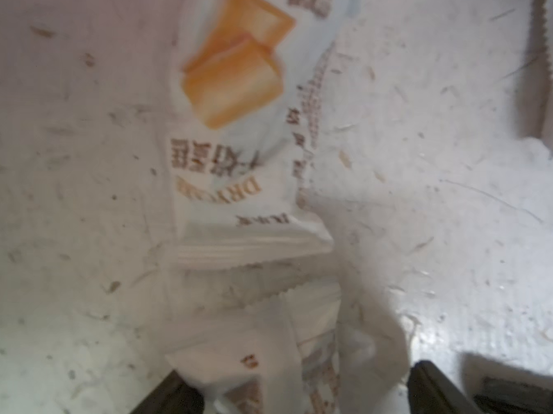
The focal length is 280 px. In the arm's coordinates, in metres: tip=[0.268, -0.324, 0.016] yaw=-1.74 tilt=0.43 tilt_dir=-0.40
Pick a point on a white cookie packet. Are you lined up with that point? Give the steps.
White cookie packet: pixel (258, 376)
Going straight down, the gripper lands at: (308, 373)
Error right in the image ≈ -0.016 m
Error up in the image ≈ 0.009 m
Image right, in the arm's axes = (cos(yaw), sin(yaw)) = (cos(-1.74), sin(-1.74)) = (-0.168, -0.986)
Image up, in the arm's axes = (-sin(yaw), cos(yaw)) = (0.986, -0.168)
Move = error right * image right + error up * image up = -0.016 * (-0.168, -0.986) + 0.009 * (0.986, -0.168) = (0.012, 0.014) m
Goal = tip + move = (0.268, -0.324) + (0.012, 0.014) = (0.280, -0.310) m
Length of the move = sqrt(0.012^2 + 0.014^2) = 0.018 m
Lined up (within 0.02 m)? 0.018 < 0.02, so yes
